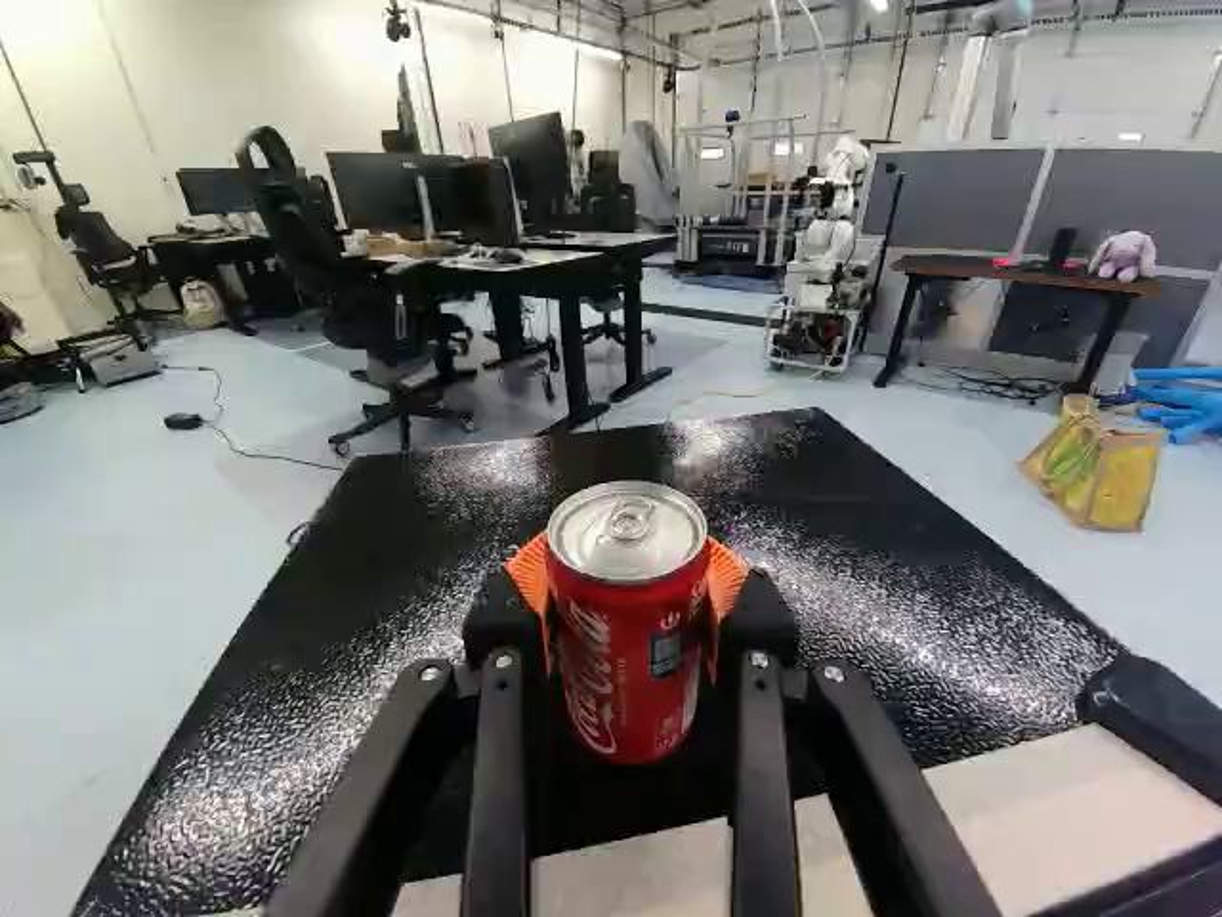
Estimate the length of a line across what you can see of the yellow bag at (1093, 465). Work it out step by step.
Actual span ≈ 31.6 cm
Opposite edges: (1069, 516), (1110, 430)
Apparent span = √((1110 - 1069)² + (516 - 430)²) = 95 px
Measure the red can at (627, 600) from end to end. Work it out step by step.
Actual span ≈ 11.4 cm
Opposite edges: (627, 482), (627, 763)
Apparent span = 763 - 482 = 281 px
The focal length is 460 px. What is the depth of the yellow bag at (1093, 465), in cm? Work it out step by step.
Depth = focal length × actual span / apparent span = 460 × 31.6 / 95 = 153.0 cm
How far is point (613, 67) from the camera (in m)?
6.038
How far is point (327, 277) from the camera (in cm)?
163.9
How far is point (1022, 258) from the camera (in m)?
2.466
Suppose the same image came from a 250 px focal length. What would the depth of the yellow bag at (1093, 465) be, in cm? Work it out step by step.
Depth = focal length × actual span / apparent span = 250 × 31.6 / 95 = 83.2 cm
